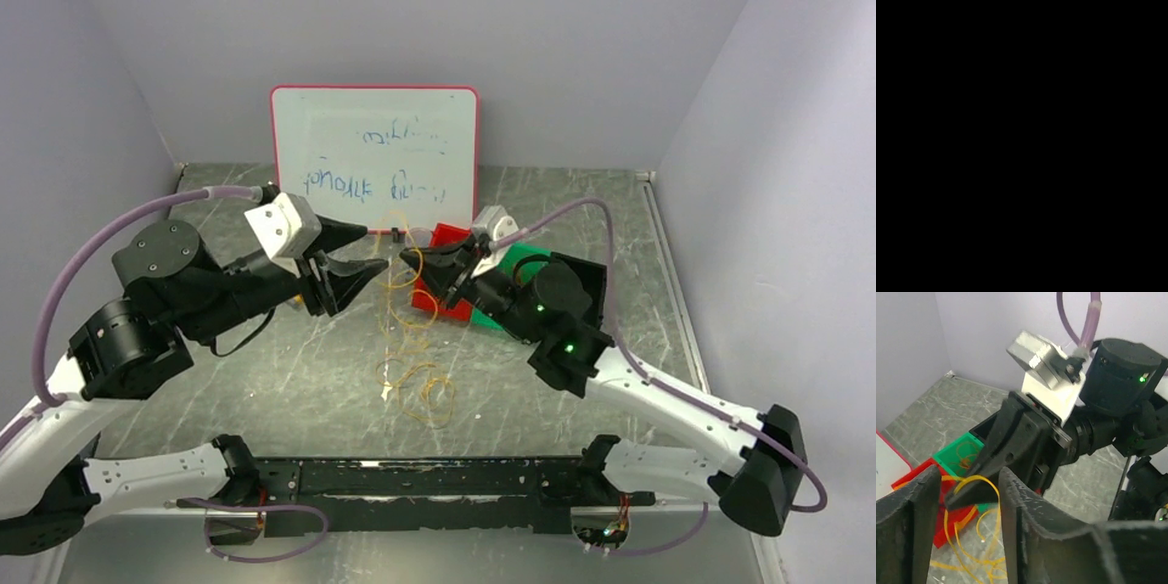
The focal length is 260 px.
Question: quick q: pixel x=1031, y=450 farther from cam than the green bin seen at x=963, y=452? (yes/no)
Answer: no

Question: What's the camera depth reading for pixel x=958, y=570? Measure in centimetres. Round it. Use a full sentence.
Answer: Pixel x=958, y=570 lies at roughly 54 cm from the camera.

Question: Does pixel x=1087, y=431 lie beyond 69 cm of the camera? (yes/no)
Answer: no

